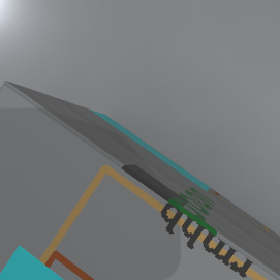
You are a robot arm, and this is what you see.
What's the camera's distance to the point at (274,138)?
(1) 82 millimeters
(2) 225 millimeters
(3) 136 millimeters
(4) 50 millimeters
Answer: (3)
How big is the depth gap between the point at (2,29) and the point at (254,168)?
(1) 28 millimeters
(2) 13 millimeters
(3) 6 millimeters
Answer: (1)
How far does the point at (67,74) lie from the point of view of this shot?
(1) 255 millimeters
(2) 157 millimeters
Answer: (2)
